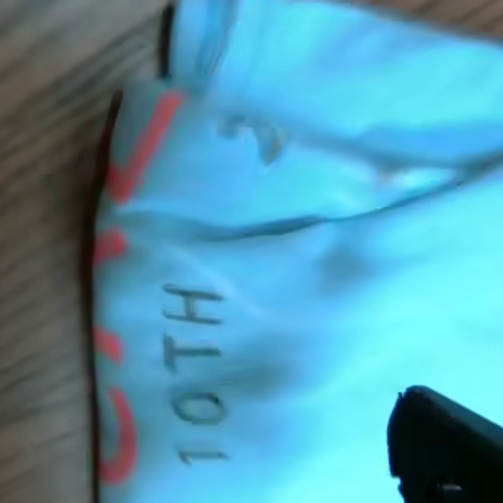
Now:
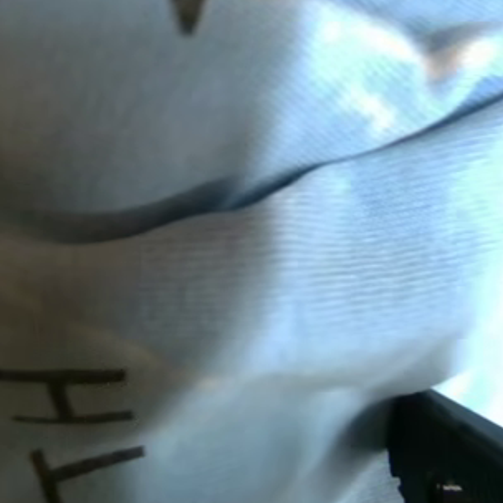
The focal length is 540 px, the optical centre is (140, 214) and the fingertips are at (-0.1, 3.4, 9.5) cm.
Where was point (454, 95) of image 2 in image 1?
[390, 197]
